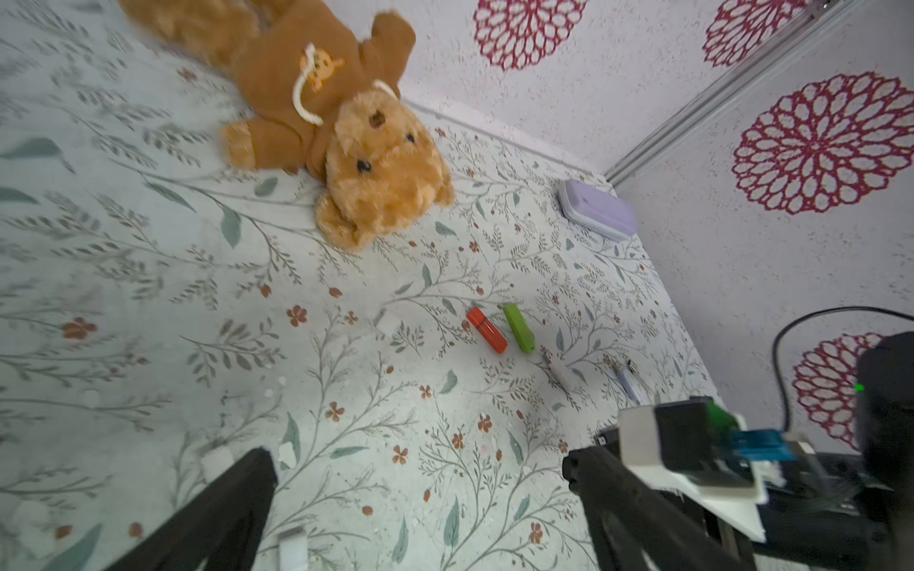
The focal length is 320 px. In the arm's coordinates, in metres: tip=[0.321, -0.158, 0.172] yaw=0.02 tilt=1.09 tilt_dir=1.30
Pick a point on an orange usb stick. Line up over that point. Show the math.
Orange usb stick: pixel (477, 318)
Spot straight below the gripper: (317, 481)
Offset right in the image ≈ 0.145 m
Offset up in the image ≈ 0.148 m
Image right, in the arm's axes = (cos(yaw), sin(yaw)) = (cos(0.02), sin(0.02)) = (1.000, 0.020)
Image up, in the arm's axes = (-sin(yaw), cos(yaw)) = (-0.020, 1.000)
Move = offset right × image right + offset up × image up = 0.145 × (1.000, 0.020) + 0.148 × (-0.020, 1.000) = (0.142, 0.151) m
New position = tip + move = (0.321, -0.158) + (0.142, 0.151) = (0.463, -0.007) m
Distance to move = √(0.142² + 0.151²) = 0.207 m
Lined up before moving (within 0.02 m)? 0.207 ≥ 0.02, so no
